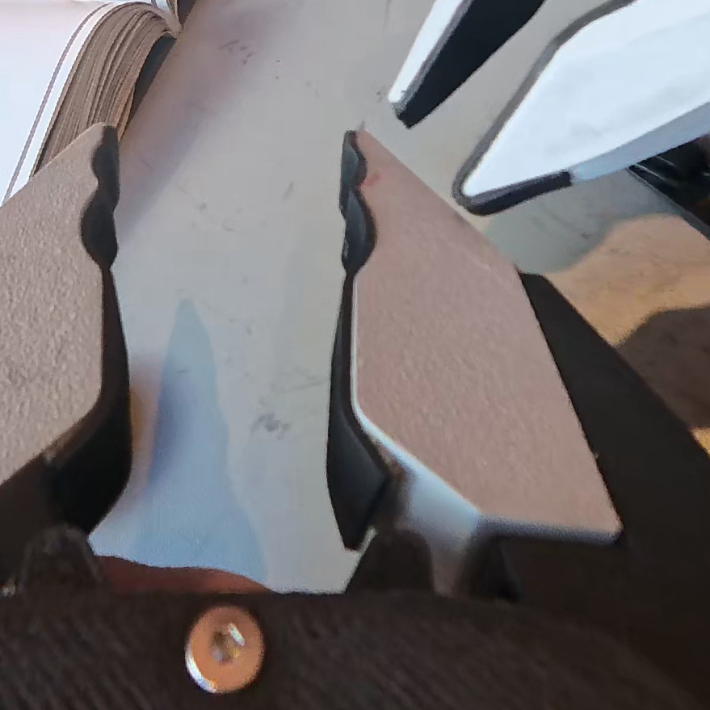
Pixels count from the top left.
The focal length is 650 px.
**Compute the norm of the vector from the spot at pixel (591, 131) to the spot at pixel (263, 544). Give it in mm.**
120 millimeters

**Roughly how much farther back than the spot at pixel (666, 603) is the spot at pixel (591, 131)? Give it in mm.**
21 millimeters

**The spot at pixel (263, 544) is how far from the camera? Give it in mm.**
168 millimeters

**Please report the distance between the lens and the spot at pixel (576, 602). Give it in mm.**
68 millimeters

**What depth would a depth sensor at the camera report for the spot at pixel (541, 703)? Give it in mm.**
58 millimeters

